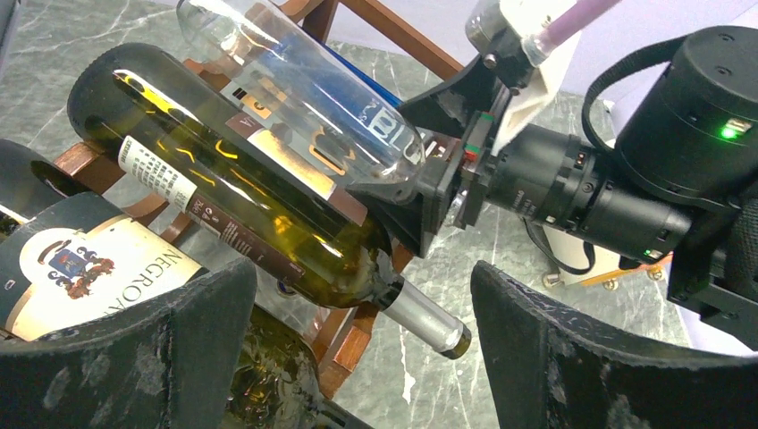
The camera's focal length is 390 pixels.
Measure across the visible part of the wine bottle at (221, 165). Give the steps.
True size ≈ 28.7 cm
Edge pixels: (86, 69), (469, 341)
Size in the image = √((469 - 86)² + (341 - 69)²) = 470 px
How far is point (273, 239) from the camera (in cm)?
22.3
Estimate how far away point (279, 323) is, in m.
0.228
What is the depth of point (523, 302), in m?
0.097
